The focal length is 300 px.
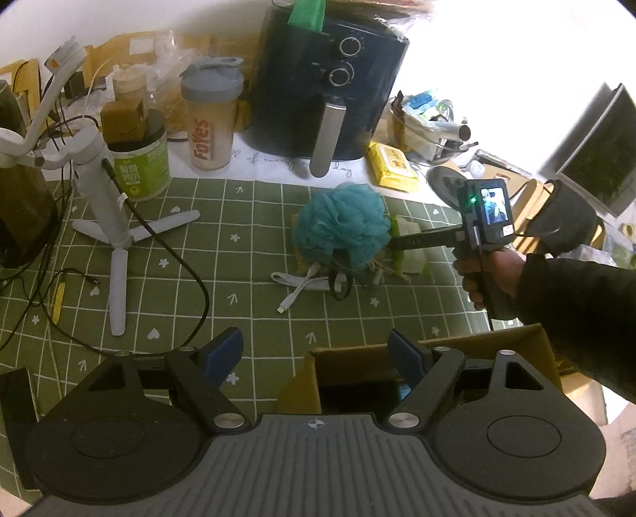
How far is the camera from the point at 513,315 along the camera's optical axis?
320 millimetres

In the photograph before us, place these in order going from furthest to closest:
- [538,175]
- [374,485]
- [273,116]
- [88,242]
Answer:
[538,175] > [273,116] > [88,242] > [374,485]

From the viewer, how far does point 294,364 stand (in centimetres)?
34.0

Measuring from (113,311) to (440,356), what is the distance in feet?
1.175

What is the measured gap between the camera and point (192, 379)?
7.7cm

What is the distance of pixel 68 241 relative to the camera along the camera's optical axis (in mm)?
335

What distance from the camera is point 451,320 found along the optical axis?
1.417ft

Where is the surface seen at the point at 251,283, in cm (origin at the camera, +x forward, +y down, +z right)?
(38.4, 2.4, -8.4)

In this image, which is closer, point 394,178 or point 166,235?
point 166,235

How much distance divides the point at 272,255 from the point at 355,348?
0.251 m

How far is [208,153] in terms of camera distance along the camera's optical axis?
426 mm

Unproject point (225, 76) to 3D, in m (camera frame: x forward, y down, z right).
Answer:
(0.330, -0.259, -0.123)

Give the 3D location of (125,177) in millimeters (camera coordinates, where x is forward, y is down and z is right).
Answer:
(359, -129, -281)

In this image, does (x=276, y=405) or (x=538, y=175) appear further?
(x=538, y=175)

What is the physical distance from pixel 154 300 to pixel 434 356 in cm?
34.2

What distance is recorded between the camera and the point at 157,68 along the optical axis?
417 millimetres

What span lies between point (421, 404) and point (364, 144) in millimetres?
566

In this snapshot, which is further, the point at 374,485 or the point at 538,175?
the point at 538,175

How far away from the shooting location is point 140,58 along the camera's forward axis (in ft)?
1.798

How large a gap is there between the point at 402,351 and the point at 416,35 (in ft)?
2.854

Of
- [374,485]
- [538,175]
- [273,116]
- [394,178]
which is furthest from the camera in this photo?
[538,175]

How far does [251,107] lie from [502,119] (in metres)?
0.904

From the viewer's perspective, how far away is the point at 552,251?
0.661m
